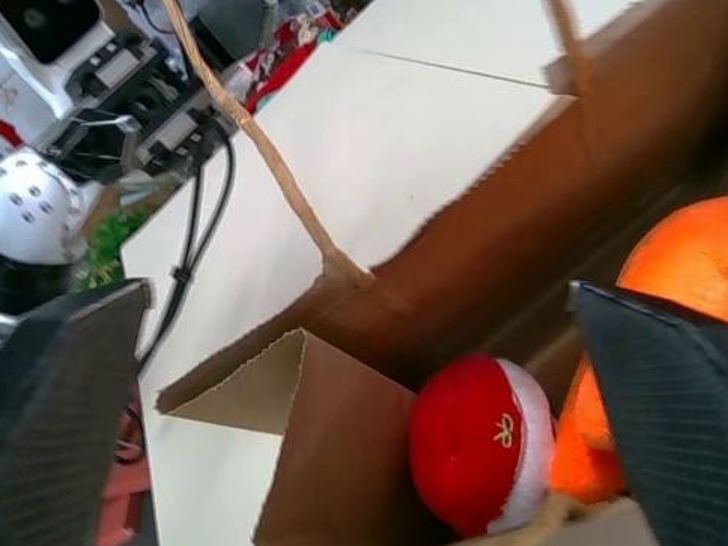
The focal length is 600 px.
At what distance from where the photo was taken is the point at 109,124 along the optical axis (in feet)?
0.758

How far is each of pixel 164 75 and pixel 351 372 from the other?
15.6 centimetres

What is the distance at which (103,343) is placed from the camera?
0.080 metres

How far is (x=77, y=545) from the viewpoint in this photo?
72 millimetres

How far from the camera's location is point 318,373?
0.588 feet

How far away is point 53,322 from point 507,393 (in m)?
0.158

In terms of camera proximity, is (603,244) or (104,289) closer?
(104,289)

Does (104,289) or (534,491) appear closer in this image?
(104,289)

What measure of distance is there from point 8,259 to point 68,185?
0.176ft

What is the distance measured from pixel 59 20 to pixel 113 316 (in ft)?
0.704

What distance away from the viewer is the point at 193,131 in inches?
10.43

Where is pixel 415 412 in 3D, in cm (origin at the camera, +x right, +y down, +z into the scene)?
(1.8, 4.9, 21.5)

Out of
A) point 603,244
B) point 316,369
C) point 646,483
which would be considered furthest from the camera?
point 603,244

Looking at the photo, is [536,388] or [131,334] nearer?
[131,334]

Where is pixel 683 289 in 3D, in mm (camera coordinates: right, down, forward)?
(96, 5, 185)

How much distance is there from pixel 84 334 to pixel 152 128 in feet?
0.636

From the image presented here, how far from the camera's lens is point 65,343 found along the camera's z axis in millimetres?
69

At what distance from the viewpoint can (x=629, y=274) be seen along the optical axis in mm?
201

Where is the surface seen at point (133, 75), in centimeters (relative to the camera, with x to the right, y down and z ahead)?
(-10.0, -8.5, 24.6)

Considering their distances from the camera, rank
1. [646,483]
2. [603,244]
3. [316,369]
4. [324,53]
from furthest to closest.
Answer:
[324,53] → [603,244] → [316,369] → [646,483]

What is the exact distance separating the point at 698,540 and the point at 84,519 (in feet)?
0.240

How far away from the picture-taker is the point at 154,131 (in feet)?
0.808

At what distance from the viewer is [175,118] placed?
9.87 inches
